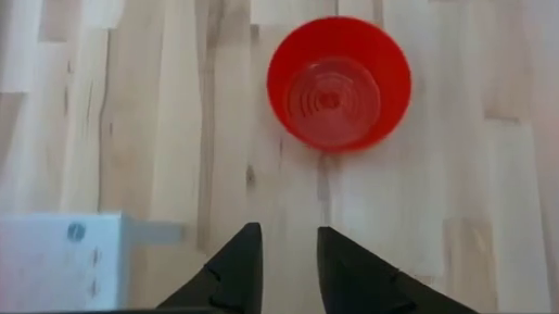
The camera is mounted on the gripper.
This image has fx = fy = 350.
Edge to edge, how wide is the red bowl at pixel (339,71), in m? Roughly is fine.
0.12 meters.

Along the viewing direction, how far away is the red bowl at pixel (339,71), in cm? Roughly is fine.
33 centimeters.

